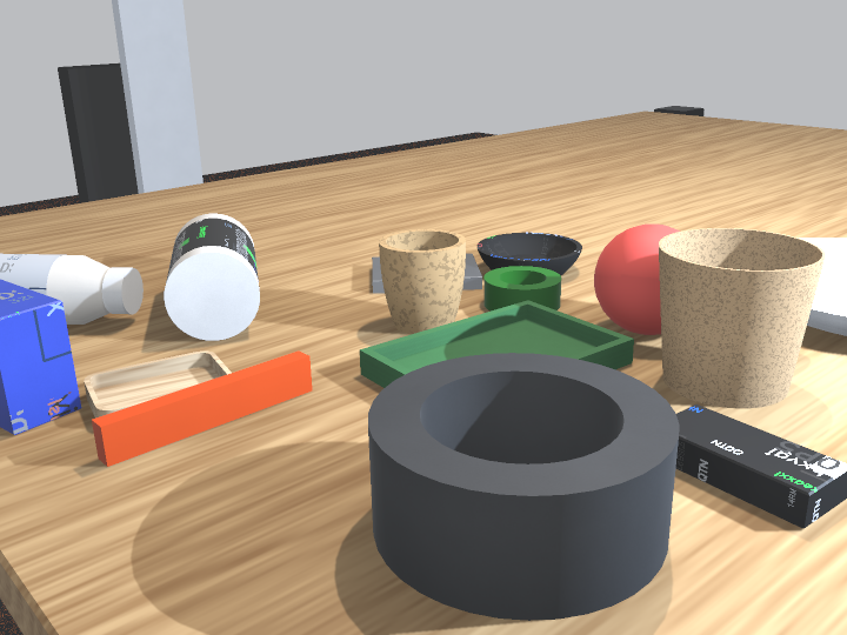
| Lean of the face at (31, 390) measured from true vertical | 0° |
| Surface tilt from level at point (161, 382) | 0° |
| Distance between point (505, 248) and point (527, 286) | 12.1 centimeters |
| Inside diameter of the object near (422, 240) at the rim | 4.5 centimeters |
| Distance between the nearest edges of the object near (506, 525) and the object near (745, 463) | 2.2 centimeters |
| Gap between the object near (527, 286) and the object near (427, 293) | 2.5 centimeters |
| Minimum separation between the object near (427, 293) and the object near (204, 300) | 7.5 centimeters |
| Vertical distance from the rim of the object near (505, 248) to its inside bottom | 1.5 centimeters |
